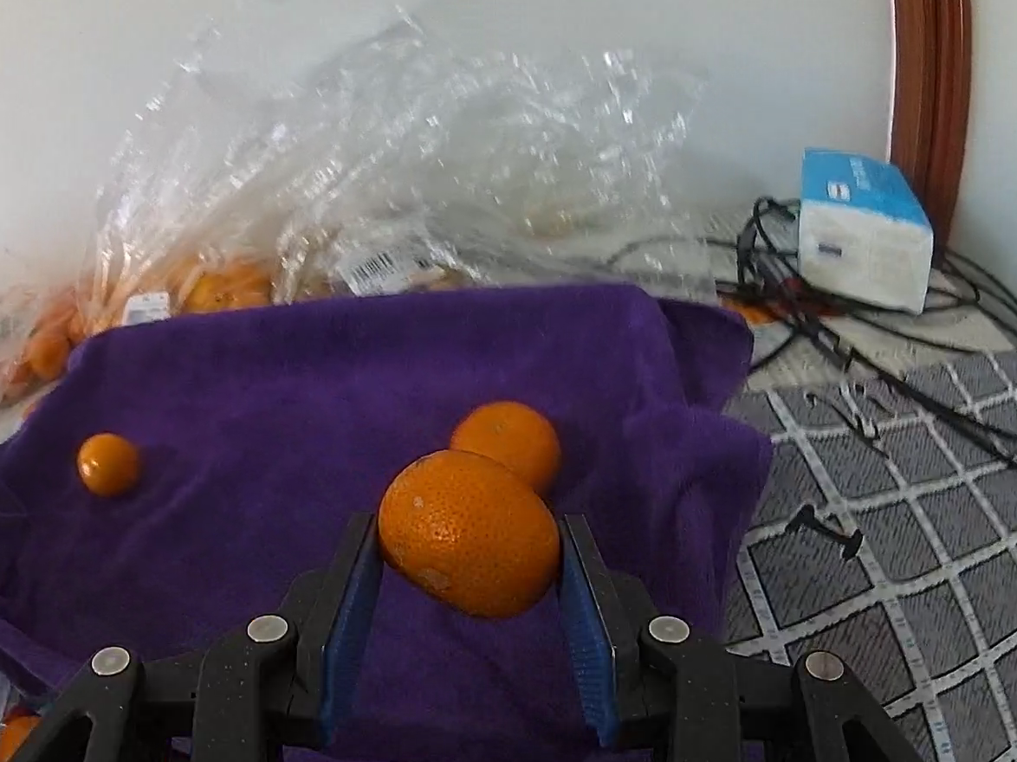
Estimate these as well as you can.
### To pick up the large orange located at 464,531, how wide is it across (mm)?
38

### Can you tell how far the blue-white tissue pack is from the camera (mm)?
231

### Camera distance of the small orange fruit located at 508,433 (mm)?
180

